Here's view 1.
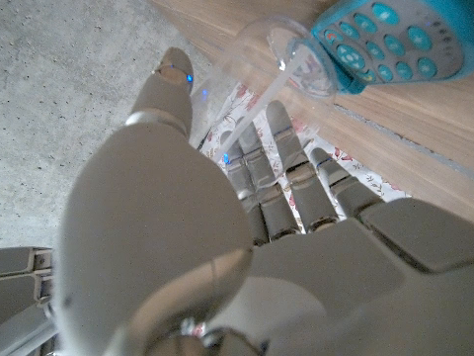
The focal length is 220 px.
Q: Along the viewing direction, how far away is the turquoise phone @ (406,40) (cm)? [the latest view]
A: Approximately 9.1 cm.
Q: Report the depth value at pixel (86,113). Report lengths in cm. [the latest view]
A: Approximately 71.3 cm.
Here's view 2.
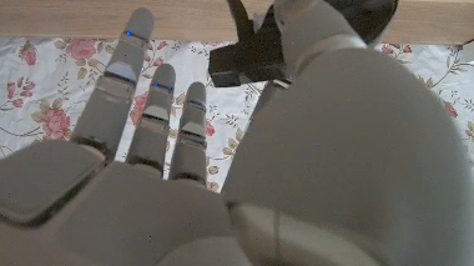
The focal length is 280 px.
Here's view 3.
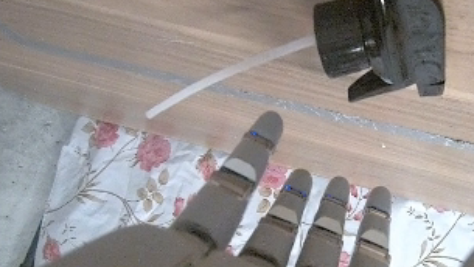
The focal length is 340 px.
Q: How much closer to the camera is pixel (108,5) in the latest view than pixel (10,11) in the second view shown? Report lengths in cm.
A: 16.8 cm.
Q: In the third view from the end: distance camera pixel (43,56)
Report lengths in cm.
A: Approximately 59.3 cm.
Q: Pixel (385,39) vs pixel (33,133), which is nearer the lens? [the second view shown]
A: Pixel (33,133).
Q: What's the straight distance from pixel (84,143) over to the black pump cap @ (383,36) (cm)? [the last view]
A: Approximately 64.4 cm.
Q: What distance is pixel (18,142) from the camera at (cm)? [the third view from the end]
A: Approximately 66.2 cm.
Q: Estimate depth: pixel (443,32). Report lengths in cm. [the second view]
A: Approximately 63.8 cm.
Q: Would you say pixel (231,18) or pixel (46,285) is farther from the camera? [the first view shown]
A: Pixel (231,18).
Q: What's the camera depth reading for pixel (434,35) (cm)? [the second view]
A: Approximately 65.5 cm.
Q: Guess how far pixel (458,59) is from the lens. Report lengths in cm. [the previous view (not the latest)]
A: Approximately 71.6 cm.
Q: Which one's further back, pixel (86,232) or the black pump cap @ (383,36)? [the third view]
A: Pixel (86,232).
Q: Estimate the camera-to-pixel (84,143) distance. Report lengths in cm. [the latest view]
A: Approximately 70.9 cm.
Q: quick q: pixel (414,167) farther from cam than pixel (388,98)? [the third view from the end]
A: Yep.
